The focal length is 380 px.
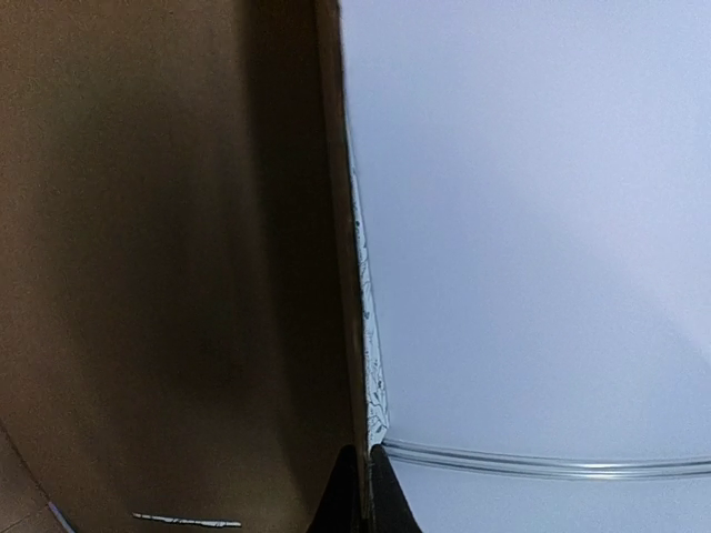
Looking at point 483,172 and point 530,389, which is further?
point 530,389

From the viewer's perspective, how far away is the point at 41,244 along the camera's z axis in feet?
0.297

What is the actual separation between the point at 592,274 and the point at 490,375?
236mm

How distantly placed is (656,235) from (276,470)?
0.530 metres

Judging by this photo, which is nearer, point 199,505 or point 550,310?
point 199,505

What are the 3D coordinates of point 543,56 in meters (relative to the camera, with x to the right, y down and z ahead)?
(0.229, -0.256, 0.378)

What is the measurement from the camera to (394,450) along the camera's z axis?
71.5 centimetres

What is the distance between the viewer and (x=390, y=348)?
633mm

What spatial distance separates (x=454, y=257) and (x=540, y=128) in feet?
0.706

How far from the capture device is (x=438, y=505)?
1.913ft

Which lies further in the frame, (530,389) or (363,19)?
(530,389)

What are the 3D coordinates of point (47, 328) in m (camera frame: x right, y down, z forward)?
(-0.103, 0.021, 0.095)

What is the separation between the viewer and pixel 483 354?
22.45 inches

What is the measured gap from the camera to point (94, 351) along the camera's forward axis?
101 millimetres

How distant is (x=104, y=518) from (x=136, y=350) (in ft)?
0.288

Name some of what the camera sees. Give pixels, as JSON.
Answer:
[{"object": "paper box", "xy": [144, 278]}]

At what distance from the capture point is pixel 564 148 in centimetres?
41.4

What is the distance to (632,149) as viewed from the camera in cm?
37.7
